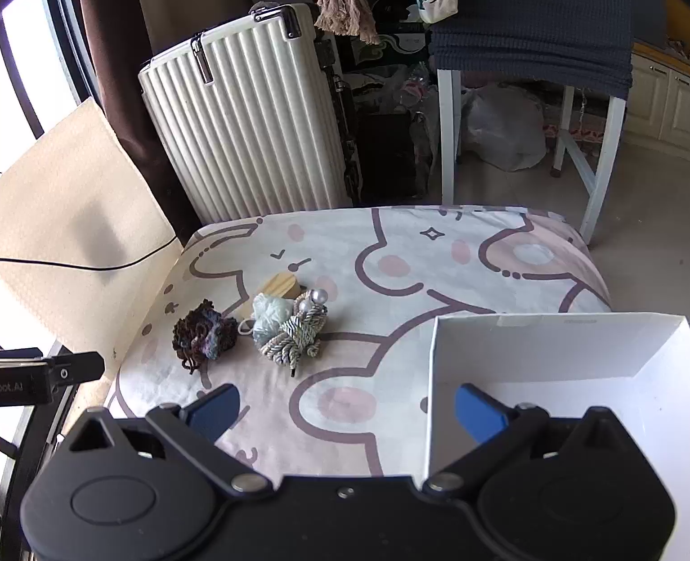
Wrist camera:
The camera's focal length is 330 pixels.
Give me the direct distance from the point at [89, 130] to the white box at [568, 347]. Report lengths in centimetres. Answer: 70.4 centimeters
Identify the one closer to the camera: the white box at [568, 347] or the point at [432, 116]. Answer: The white box at [568, 347]
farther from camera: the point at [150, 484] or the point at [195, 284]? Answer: The point at [195, 284]
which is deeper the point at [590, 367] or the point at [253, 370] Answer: The point at [253, 370]
